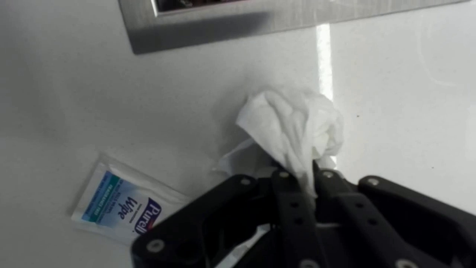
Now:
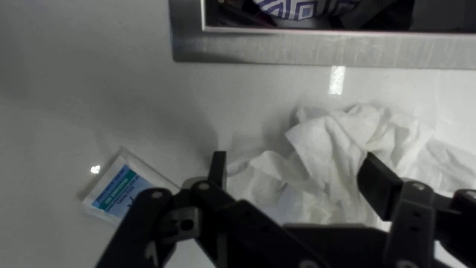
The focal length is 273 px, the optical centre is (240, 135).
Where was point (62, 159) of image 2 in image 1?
[43, 177]
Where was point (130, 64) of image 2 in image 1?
[91, 65]
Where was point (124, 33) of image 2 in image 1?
[79, 35]
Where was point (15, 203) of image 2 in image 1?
[5, 231]
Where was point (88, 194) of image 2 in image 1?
[75, 209]
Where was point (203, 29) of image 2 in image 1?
[156, 16]
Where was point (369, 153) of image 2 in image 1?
moved
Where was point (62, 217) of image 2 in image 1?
[55, 238]
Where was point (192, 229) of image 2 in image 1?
on the gripper
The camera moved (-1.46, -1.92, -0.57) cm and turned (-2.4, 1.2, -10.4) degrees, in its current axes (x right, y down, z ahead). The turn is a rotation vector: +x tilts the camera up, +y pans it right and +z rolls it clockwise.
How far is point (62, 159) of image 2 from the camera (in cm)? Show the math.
In image 1: (43, 177)
Lens distortion: small
Corrected for the turn = (43, 177) rotated by (2.4, -1.2, 10.4) degrees = (31, 129)
Parallax in x = 31 - 62 = -31 px
Pixels from centre = 31 - 240 = -209 px
Depth = (focal length × move right - pixels from centre × move ahead) / parallax = (273 × (-1.46) - (-209) × (-0.57)) / (-31) = (-398.58 - 119.13) / (-31) = -517.71 / (-31) = 16.7 cm
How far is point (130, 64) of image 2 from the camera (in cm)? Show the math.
In image 1: (91, 65)
Lens distortion: small
Corrected for the turn = (91, 65) rotated by (2.4, -1.2, 10.4) degrees = (98, 25)
Parallax in y = 25 - 64 = -39 px
Pixels from centre = 25 - 135 = -110 px
Depth = (focal length × move down - pixels from centre × move ahead) / parallax = (273 × (-1.92) - (-110) × (-0.57)) / (-39) = (-524.16 - 62.7) / (-39) = -586.86 / (-39) = 15.0 cm
